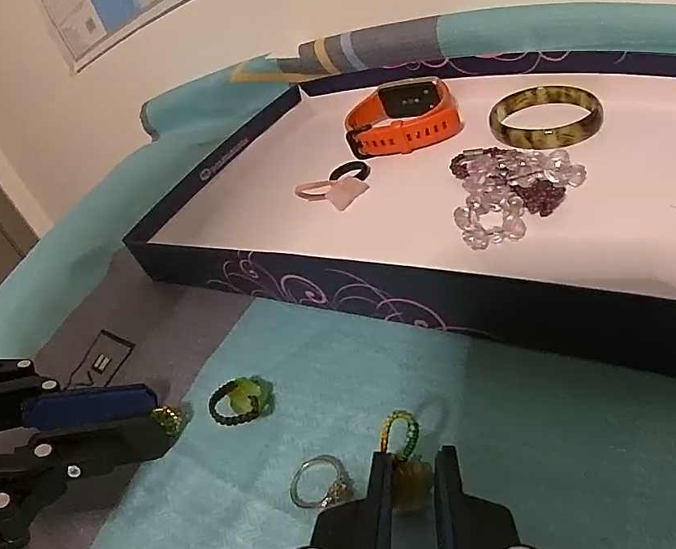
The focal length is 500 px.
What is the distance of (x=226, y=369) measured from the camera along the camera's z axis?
20.2cm

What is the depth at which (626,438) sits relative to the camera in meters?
0.11

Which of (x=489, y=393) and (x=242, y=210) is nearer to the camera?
(x=489, y=393)

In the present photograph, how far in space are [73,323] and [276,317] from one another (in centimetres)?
17.8

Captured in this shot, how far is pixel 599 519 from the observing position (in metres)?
0.10

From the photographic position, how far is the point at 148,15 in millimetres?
519

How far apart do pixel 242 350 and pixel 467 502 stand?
13.5cm

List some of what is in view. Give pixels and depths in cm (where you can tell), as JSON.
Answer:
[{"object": "green ring", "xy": [238, 401]}, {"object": "silver ring", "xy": [316, 483]}, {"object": "tray", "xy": [447, 323], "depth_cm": 16.2}]

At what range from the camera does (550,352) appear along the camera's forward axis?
0.466 feet

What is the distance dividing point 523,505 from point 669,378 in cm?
5.8

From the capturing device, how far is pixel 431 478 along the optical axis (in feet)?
0.41

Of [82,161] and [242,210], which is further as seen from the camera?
[82,161]

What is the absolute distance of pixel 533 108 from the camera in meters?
0.26

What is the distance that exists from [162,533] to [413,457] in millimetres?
96

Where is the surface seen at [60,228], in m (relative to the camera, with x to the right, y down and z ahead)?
(-0.306, -0.060, 0.486)

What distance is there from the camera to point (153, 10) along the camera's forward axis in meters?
0.51

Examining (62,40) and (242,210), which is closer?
(242,210)

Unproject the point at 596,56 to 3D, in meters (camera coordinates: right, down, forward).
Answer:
(0.136, -0.126, 0.229)
